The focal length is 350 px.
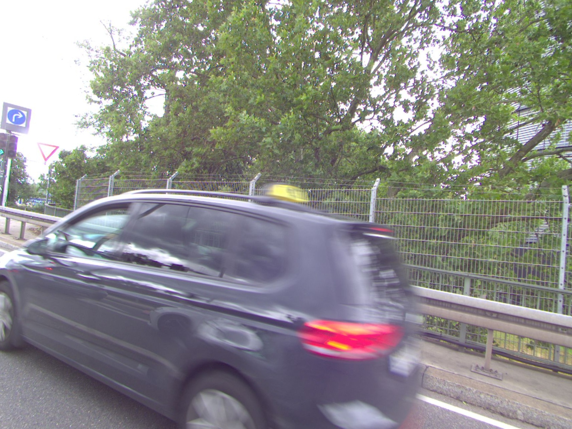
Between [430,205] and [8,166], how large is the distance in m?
51.2

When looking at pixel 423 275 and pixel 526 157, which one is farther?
pixel 526 157

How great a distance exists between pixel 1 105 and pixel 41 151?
6.50 ft

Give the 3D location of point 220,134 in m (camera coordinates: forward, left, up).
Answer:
(8.33, 1.52, 1.79)

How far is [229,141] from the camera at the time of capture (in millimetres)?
8709

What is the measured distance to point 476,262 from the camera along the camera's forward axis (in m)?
5.55

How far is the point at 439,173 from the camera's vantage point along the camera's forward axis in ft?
22.7

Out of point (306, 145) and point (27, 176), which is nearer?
point (306, 145)

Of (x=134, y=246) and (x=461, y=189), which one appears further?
(x=461, y=189)

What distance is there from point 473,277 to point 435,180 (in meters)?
2.79

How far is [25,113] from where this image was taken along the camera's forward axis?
1420cm

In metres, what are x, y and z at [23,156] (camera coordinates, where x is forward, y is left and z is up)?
(44.50, 32.64, 6.99)

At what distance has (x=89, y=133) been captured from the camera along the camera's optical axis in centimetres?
2147

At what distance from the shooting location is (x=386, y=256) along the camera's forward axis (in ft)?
5.74

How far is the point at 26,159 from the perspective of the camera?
44969 mm

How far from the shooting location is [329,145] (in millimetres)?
7518

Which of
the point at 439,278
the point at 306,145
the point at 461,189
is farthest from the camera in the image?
the point at 306,145

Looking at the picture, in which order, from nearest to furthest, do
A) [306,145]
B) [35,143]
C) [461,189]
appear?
[461,189] → [306,145] → [35,143]

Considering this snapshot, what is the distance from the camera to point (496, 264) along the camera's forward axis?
17.0 ft

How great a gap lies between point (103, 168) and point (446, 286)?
18557 millimetres

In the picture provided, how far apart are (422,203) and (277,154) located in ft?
9.69

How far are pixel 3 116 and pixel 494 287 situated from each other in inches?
669

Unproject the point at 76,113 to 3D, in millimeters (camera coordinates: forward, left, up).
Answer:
(19628, 11465, 5320)
